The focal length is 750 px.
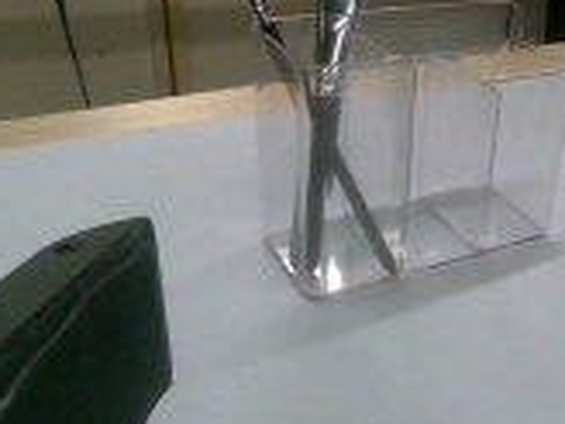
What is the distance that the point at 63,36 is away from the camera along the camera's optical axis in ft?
4.818

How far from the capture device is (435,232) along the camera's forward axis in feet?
1.024

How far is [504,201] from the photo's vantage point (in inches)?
12.59

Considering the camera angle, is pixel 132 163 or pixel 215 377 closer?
pixel 215 377

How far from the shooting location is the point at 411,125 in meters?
0.280

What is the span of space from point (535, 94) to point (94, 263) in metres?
0.252

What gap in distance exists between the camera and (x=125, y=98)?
1581mm

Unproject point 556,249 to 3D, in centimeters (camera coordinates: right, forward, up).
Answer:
(12.8, 33.4, -1.8)

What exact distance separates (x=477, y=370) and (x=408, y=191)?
0.075 m

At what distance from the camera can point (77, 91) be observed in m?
1.526

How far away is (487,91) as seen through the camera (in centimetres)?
28.7

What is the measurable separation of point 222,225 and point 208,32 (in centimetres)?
130.7

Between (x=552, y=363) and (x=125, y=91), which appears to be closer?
(x=552, y=363)

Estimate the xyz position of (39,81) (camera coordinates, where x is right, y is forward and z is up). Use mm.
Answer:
(-437, 1488, 243)

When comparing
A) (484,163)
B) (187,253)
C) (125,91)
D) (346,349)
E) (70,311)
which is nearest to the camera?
(70,311)

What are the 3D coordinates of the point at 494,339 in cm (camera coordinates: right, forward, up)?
(8.2, 28.2, -5.0)

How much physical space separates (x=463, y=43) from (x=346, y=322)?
0.142 m

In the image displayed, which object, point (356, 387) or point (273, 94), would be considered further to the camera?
point (273, 94)

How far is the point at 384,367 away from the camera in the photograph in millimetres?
272

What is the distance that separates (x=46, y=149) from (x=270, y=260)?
0.542ft

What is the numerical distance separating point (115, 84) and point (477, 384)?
1389mm

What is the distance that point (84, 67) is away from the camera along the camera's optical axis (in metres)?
1.518

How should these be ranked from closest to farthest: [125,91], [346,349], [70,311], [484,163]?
[70,311], [346,349], [484,163], [125,91]
